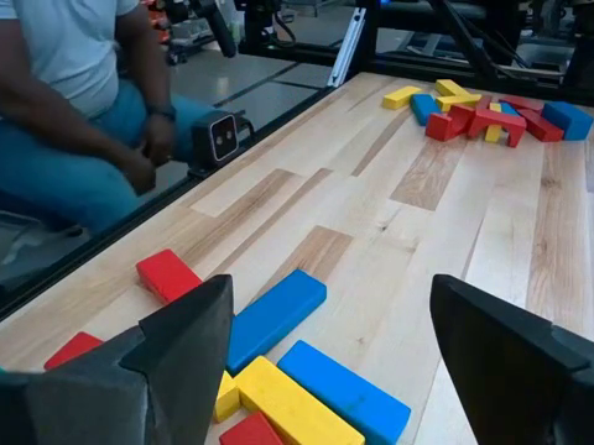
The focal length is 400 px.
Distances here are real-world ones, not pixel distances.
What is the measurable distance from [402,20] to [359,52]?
0.973 ft

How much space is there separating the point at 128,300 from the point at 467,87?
0.647 m

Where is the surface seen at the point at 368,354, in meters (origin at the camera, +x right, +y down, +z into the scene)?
(0.046, 0.085, 0.258)

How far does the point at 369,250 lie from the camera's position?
340 millimetres

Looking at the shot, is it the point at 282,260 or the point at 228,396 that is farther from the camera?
the point at 282,260

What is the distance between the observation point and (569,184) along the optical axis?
43.0 cm

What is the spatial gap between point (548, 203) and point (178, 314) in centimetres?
42.2

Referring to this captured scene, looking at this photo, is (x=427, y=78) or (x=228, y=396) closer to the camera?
(x=228, y=396)

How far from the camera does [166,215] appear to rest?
38.0cm

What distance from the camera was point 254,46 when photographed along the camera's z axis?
0.858 m

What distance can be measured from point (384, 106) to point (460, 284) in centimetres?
55.4

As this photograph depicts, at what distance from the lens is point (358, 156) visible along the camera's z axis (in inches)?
18.83

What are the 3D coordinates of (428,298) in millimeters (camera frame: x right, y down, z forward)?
(97, 56, 296)

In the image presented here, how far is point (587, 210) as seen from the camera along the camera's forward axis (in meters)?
0.389

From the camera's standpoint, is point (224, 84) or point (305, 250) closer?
point (305, 250)

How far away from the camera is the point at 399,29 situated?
0.949 m

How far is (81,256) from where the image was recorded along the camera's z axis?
1.087 ft
